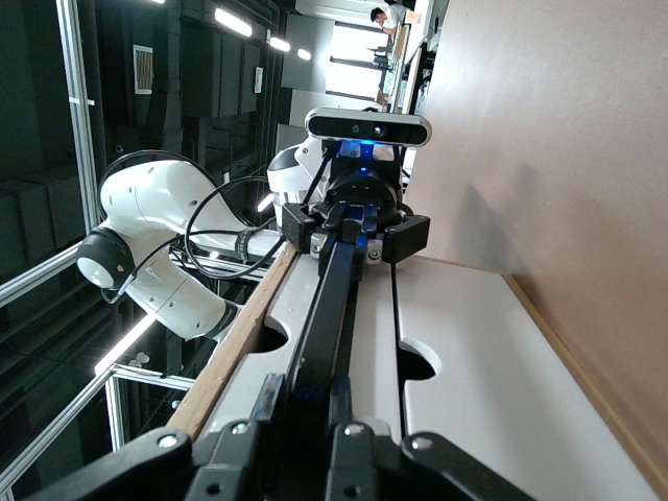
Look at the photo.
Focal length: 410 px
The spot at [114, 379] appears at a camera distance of 78.2 inches.
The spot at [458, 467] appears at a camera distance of 3.9 inches.
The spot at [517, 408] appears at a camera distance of 7.4 inches.
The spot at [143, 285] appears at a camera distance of 29.6 inches.
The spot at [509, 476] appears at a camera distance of 5.9 inches.
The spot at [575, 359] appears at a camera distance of 9.8 inches.
